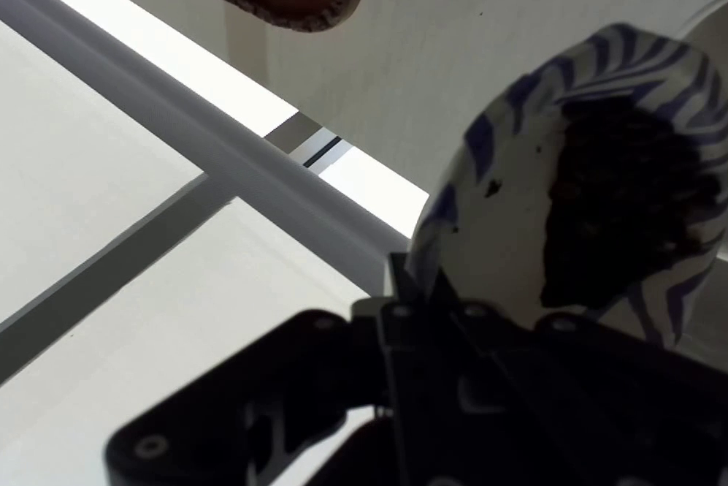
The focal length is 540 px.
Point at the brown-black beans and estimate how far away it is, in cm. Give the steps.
Pixel: (627, 204)
Edge pixels: (550, 199), (721, 211)
Apparent size = sqrt((721 - 550)**2 + (211 - 199)**2) = 171 px
True size ~ 5.4 cm
Depth = focal length * true size / apparent size = 540 * 5.4 / 171 = 17.1 cm
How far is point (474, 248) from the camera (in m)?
0.17
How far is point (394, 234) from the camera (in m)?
0.61
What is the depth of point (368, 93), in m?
0.48
